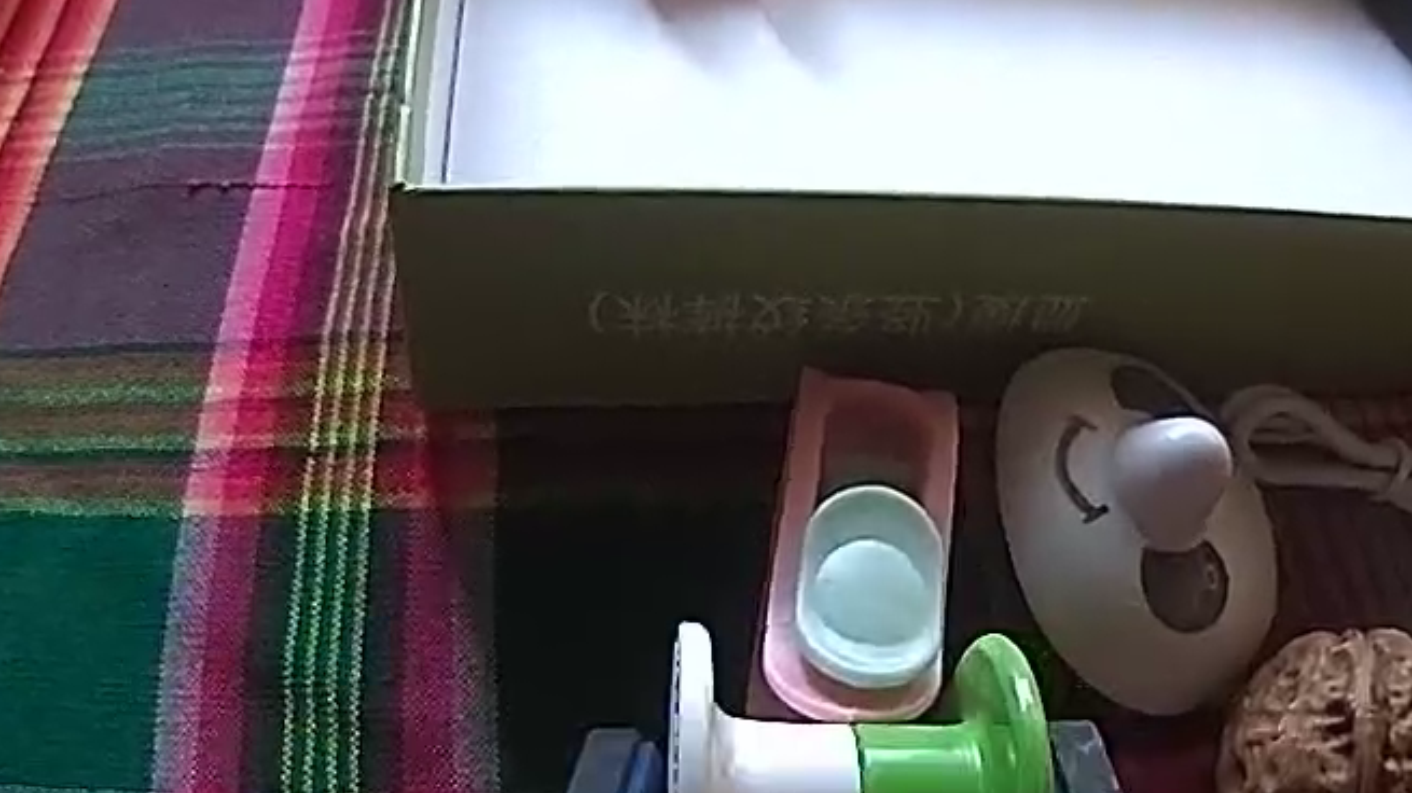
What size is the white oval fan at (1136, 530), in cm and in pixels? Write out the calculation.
Actual span ≈ 4.3 cm
Edge pixels: (1092, 352), (1183, 714)
Span in the image = sqrt((1183 - 1092)^2 + (714 - 352)^2) = 373 px
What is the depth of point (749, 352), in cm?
15.8
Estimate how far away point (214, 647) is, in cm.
13.7
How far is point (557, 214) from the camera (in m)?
0.136
